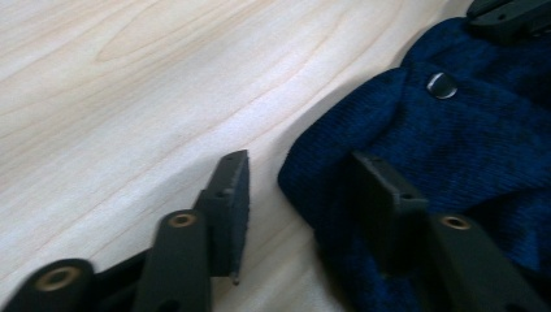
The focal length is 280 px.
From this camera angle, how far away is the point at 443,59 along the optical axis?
4.79 inches

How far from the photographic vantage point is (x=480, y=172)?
0.291 feet

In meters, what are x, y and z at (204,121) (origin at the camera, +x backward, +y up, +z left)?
(-0.118, 0.015, 0.030)

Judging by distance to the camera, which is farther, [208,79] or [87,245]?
[208,79]

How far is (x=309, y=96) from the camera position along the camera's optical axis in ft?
0.427

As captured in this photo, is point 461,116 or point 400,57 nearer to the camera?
point 461,116

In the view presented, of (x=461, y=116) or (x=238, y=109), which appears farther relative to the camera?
(x=238, y=109)

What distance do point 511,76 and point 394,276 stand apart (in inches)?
3.83

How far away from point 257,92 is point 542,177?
10.5 cm

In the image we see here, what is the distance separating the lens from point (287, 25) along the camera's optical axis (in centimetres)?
13.9

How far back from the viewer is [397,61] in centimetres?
14.5

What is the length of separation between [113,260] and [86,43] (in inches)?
3.57

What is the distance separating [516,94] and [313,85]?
3.09 inches

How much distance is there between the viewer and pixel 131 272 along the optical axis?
0.065 meters

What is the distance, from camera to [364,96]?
0.100 meters

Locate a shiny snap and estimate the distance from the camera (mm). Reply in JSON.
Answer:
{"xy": [442, 85], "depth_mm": 106}

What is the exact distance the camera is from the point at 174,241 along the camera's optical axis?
0.198 feet

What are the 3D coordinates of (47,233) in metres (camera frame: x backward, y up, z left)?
(-0.098, -0.027, 0.080)
